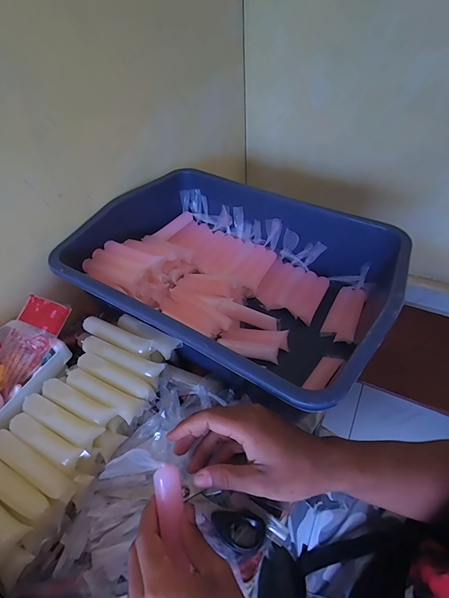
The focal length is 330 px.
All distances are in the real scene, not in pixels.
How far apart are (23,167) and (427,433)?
1118mm

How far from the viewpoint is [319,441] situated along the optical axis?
33.5 centimetres

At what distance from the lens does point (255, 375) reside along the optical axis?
1.182 ft

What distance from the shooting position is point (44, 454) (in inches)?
14.73

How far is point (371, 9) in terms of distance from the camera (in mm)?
381

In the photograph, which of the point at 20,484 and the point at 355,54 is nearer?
the point at 20,484

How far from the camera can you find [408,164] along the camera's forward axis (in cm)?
72.7

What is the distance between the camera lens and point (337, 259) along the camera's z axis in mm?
599

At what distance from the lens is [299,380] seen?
1.679 feet

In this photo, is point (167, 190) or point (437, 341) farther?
point (437, 341)

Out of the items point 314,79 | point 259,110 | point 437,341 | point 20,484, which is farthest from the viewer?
point 437,341

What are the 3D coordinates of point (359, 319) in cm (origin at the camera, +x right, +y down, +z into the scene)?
(22.7, 3.4, 55.4)

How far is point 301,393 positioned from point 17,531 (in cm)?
31.7

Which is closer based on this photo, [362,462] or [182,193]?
[362,462]

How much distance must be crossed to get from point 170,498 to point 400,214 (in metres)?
0.946

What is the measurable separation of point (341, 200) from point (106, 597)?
1.024 metres

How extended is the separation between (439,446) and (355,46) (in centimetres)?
54.6

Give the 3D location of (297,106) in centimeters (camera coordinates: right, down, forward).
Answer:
(17.1, -45.5, 77.7)

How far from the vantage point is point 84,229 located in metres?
0.560

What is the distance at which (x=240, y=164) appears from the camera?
3.485 ft

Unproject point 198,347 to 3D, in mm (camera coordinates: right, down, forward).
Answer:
(-32, 58, 396)

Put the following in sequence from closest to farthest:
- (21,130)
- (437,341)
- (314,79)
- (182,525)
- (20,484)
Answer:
1. (182,525)
2. (20,484)
3. (21,130)
4. (314,79)
5. (437,341)

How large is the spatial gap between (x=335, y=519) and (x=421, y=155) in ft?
2.269
